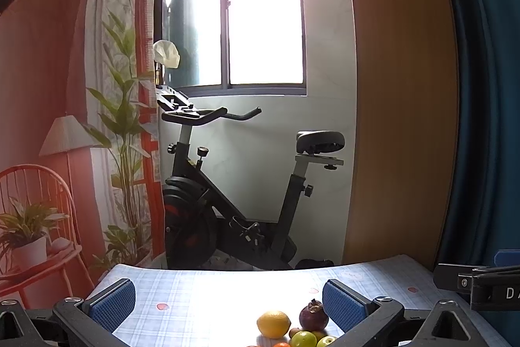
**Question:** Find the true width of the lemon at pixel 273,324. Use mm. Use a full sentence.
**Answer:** A gripper closing on the lemon at pixel 273,324 needs an opening of about 57 millimetres.

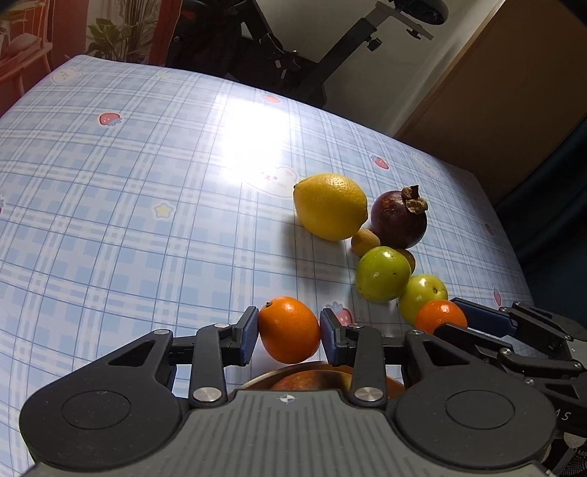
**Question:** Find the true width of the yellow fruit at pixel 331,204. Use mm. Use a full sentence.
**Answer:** A gripper closing on the yellow fruit at pixel 331,204 needs an opening of about 57 millimetres.

